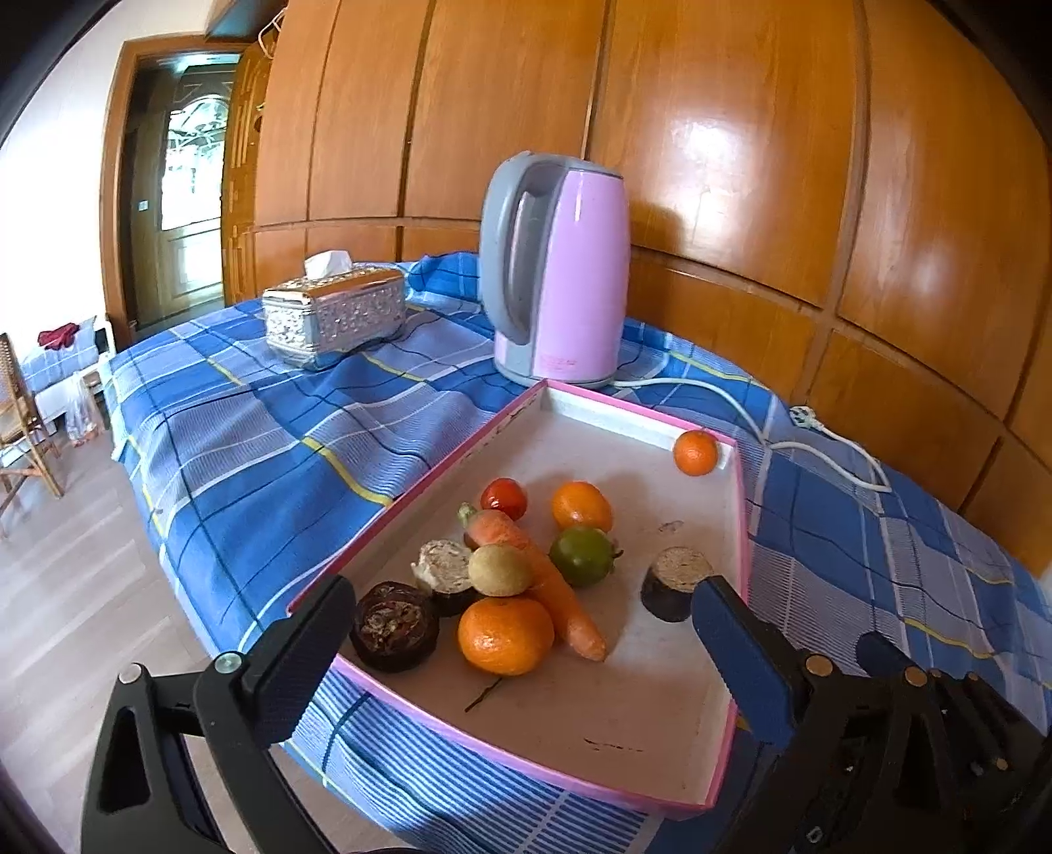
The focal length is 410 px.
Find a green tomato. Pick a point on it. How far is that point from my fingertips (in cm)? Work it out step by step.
Where the fingertips would meet: pixel (522, 563), depth: about 13.1 cm
Green tomato: pixel (580, 555), depth: about 20.0 cm
Ahead = object depth - fingertip depth = 20.0 - 13.1 = 6.9 cm
Right of the fingertips: about 3.0 cm
Down from the fingertips: about 1.5 cm
Straight-line distance = sqrt(ahead^2 + right^2 + down^2) = sqrt(6.9^2 + 3.0^2 + 1.5^2) = 7.7 cm
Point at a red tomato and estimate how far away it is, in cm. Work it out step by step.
Position in the image: (503, 498)
Opposite edges: (484, 489), (528, 505)
Size in the image = sqrt((528 - 484)^2 + (505 - 489)^2) = 47 px
Physical size: about 2.8 cm
Depth = focal length * physical size / size in the image = 410 * 2.8 / 47 = 24.4 cm
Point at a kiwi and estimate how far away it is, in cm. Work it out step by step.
Position in the image: (500, 569)
Opposite edges: (468, 570), (530, 570)
Size in the image = 530 - 468 = 62 px
Physical size: about 2.7 cm
Depth = focal length * physical size / size in the image = 410 * 2.7 / 62 = 17.9 cm
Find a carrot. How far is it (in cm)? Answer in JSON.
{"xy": [546, 581], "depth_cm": 18.2}
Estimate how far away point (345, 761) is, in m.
0.128
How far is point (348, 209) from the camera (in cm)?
73.4
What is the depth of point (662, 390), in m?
0.458
